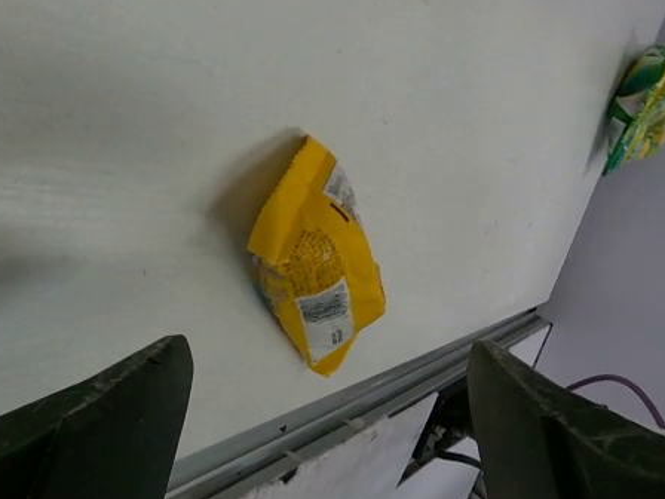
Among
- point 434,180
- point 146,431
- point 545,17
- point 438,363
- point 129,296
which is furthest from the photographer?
point 438,363

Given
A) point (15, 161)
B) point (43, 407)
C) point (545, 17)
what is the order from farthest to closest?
point (545, 17) → point (15, 161) → point (43, 407)

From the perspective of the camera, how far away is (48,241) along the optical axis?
157mm

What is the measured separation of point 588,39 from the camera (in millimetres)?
474

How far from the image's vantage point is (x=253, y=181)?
21.4 cm

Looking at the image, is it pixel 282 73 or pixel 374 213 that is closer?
pixel 282 73

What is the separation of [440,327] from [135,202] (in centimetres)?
31.6

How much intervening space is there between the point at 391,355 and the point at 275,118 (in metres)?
0.221

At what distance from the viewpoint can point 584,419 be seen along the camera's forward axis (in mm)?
87

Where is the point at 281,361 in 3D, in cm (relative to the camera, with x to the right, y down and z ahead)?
(-2.4, 5.4, 27.7)

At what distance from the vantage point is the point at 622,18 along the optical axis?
53.4 centimetres

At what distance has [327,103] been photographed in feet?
0.761

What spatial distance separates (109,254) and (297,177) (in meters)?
0.069

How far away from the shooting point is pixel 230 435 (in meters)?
0.268

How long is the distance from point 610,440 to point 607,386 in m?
0.797

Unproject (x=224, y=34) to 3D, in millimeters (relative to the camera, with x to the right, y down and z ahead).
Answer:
(-32, -64, 179)

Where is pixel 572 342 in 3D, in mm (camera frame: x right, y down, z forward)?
(338, 131, 803)

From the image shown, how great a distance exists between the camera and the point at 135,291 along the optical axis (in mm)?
188

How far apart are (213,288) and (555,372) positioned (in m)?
0.723

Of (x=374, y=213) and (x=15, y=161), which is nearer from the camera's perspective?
(x=15, y=161)

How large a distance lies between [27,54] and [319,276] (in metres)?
0.116

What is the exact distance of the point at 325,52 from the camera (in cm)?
22.0

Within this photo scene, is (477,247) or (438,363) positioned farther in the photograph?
(438,363)
